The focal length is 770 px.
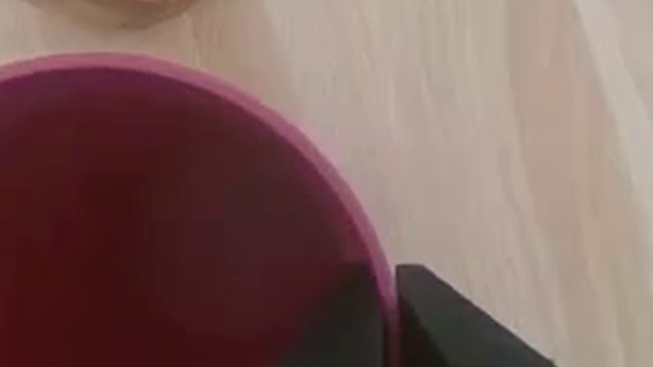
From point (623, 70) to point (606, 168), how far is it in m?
0.057

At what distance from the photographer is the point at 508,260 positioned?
0.737ft

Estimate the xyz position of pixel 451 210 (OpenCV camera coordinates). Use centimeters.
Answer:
(3.6, 0.8, 22.5)

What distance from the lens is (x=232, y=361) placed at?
168 mm

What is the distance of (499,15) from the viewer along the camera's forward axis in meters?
0.226

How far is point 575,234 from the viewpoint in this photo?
225 millimetres

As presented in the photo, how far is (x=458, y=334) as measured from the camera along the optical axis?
8.4cm

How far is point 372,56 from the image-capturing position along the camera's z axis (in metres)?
0.225

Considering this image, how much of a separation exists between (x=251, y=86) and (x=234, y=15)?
21mm

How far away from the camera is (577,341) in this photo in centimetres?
22.4

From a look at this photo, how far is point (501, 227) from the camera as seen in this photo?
8.85 inches

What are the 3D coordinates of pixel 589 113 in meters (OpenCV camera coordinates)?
(0.076, -0.020, 0.226)

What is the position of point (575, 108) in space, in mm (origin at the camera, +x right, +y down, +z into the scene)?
(72, -22, 226)

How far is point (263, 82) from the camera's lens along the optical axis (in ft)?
0.738

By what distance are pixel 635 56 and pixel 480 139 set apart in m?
0.080

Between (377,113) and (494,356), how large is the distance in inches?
5.96
